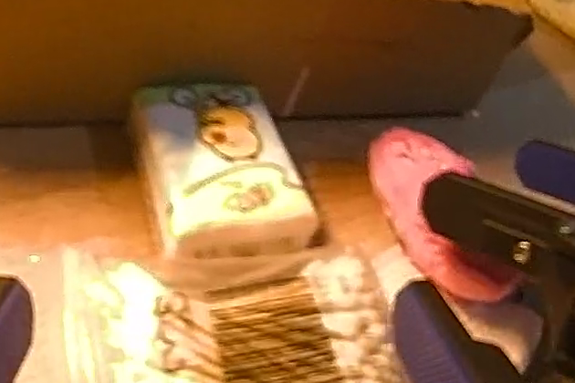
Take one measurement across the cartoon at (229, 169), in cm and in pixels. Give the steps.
True size ~ 4.7 cm
Opposite edges: (145, 186), (290, 157)
Size in pixels = sqrt((290 - 145)**2 + (186 - 157)**2) = 148 px
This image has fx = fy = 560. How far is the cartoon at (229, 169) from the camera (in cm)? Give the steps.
Distance from the camera = focal length * true size / size in pixels = 560 * 4.7 / 148 = 17.8 cm
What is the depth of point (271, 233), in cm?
16.2
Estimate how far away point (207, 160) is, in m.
0.169
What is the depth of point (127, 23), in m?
0.168
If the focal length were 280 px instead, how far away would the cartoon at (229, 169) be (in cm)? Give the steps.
Distance from the camera = focal length * true size / size in pixels = 280 * 4.7 / 148 = 8.9 cm
